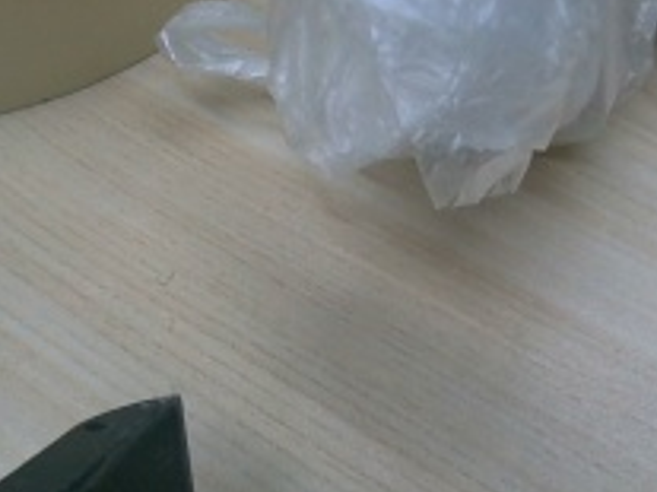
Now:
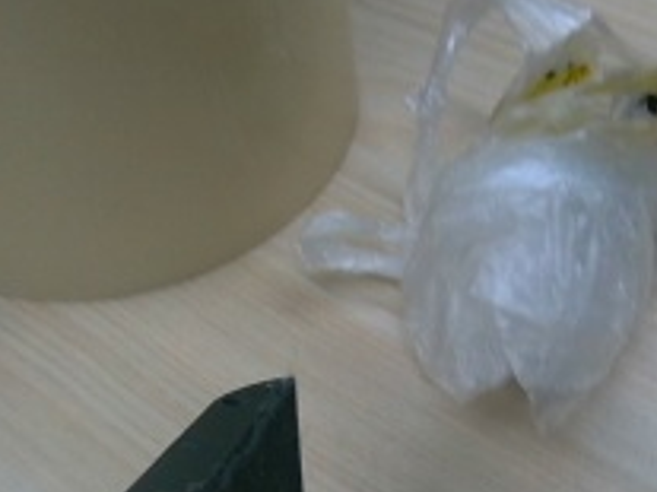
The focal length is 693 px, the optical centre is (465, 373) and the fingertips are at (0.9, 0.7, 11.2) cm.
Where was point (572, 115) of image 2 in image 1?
out of view
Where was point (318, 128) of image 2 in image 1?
out of view
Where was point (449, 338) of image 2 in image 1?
[322, 96]
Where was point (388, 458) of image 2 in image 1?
[275, 307]
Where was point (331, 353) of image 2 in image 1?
[212, 184]
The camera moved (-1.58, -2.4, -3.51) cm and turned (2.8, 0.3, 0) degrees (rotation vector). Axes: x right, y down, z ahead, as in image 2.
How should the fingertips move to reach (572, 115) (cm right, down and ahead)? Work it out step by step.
Match in image 1: out of view, so can't triangulate
Depth ≈ 13.3 cm
Right of the camera = (x - centre x) · depth / focal length = (572 - 465) · 13.3 / 693 = 2.1 cm
Down from the camera = (y - centre y) · depth / focal length = (115 - 373) · 13.3 / 693 = -5.0 cm
From the fingertips = (right, down, depth) - fingertips = (2.1, -5.0, 13.3) - (0.9, 0.7, 11.2) = (1.2, -5.7, 2.1) cm
Is that point where the fingertips would close? no
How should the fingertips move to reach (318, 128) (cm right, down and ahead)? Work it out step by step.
Match in image 1: out of view, so can't triangulate
Depth ≈ 17.8 cm
Right of the camera = (x - centre x) · depth / focal length = (318 - 465) · 17.8 / 693 = -3.8 cm
Down from the camera = (y - centre y) · depth / focal length = (128 - 373) · 17.8 / 693 = -6.3 cm
From the fingertips = (right, down, depth) - fingertips = (-3.8, -6.3, 17.8) - (0.9, 0.7, 11.2) = (-4.7, -7.0, 6.6) cm
Is that point where the fingertips would close? no
